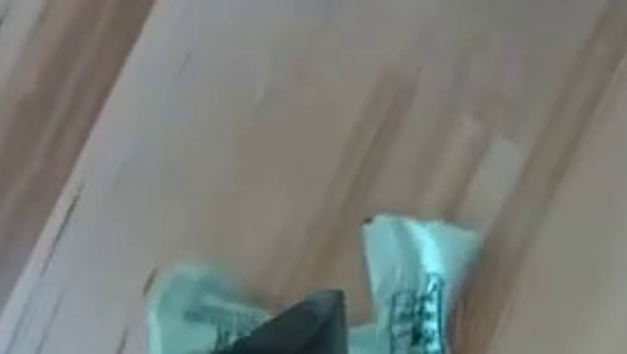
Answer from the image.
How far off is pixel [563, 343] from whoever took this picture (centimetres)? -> Pixel [563, 343] sits about 17.0 cm away.
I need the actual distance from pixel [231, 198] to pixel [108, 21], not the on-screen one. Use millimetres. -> Best guess: 44 mm.
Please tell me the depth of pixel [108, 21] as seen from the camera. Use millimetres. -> Roughly 160 mm from the viewpoint.
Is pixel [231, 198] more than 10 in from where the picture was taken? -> No.
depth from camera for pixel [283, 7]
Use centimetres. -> Close to 16.1 cm.
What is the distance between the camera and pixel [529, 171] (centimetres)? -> That's 16.6 cm.
